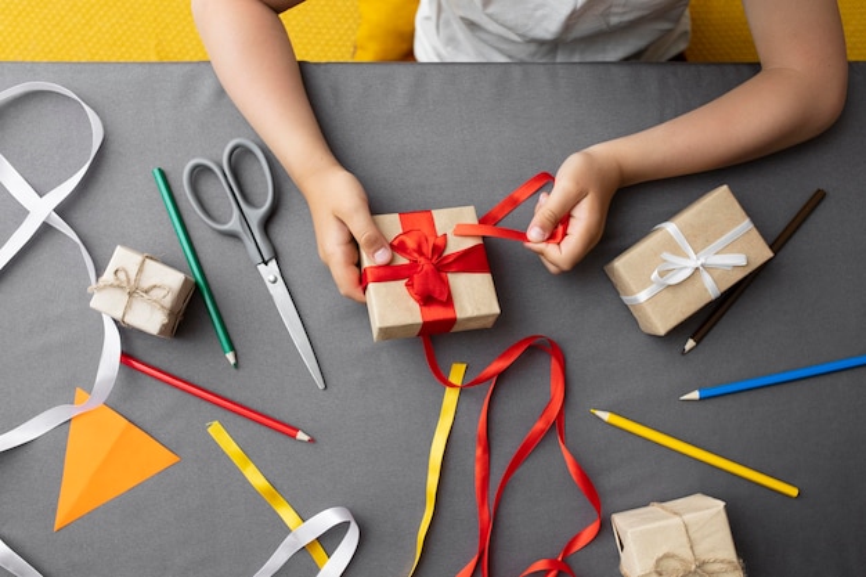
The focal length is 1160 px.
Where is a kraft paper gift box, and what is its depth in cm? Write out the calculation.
Pixel: (688, 262)
Edge pixels: (627, 305), (749, 219)
Size in pixels = √((749 − 627)² + (305 − 219)²) = 149 px
Real size ≈ 12.1 cm
Distance = focal length × real size / size in pixels = 1160 × 12.1 / 149 = 94.2 cm
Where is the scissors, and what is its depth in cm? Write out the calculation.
Pixel: (253, 235)
Edge pixels: (223, 152), (323, 388)
Size in pixels = √((323 − 223)² + (388 − 152)²) = 256 px
Real size ≈ 20.5 cm
Distance = focal length × real size / size in pixels = 1160 × 20.5 / 256 = 92.9 cm
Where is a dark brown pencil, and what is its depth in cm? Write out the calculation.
Pixel: (754, 273)
Edge pixels: (682, 353), (823, 191)
Size in pixels = √((823 − 682)² + (353 − 191)²) = 215 px
Real size ≈ 18.1 cm
Distance = focal length × real size / size in pixels = 1160 × 18.1 / 215 = 97.7 cm
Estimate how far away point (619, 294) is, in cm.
96.7
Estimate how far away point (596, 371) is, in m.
0.956
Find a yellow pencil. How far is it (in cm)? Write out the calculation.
Pixel: (696, 453)
Edge pixels: (594, 411), (798, 491)
Size in pixels = √((798 − 594)² + (491 − 411)²) = 219 px
Real size ≈ 18.1 cm
Distance = focal length × real size / size in pixels = 1160 × 18.1 / 219 = 95.9 cm
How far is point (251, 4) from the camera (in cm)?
95.8
